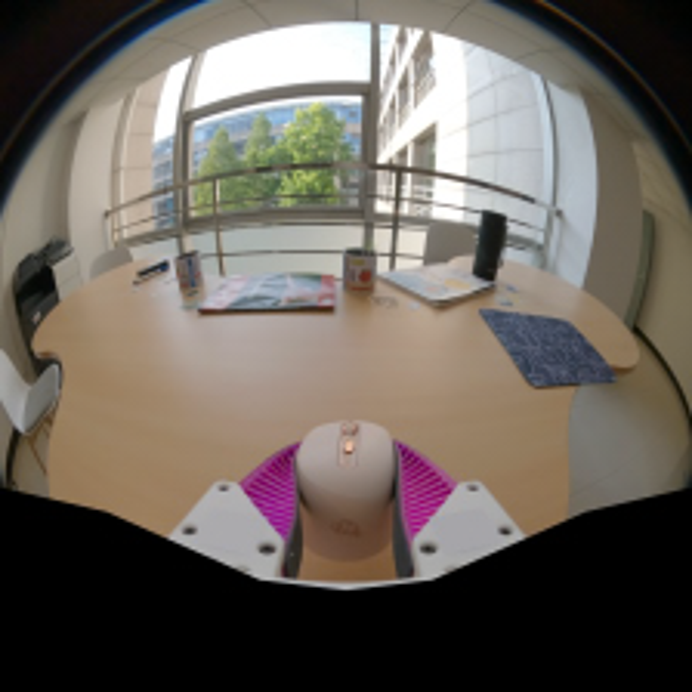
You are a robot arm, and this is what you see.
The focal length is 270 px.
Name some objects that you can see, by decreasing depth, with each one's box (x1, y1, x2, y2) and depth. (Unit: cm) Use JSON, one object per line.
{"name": "white chair", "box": [423, 222, 476, 266], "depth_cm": 139.1}
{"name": "black cylindrical speaker", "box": [473, 210, 507, 281], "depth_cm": 64.1}
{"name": "magazine", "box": [380, 263, 494, 306], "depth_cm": 62.8}
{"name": "small can", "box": [176, 250, 204, 293], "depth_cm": 59.2}
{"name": "magazine", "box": [198, 272, 337, 315], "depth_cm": 56.1}
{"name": "small can", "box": [343, 247, 377, 290], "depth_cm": 53.7}
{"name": "dark blue cloth", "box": [479, 309, 615, 386], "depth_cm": 40.3}

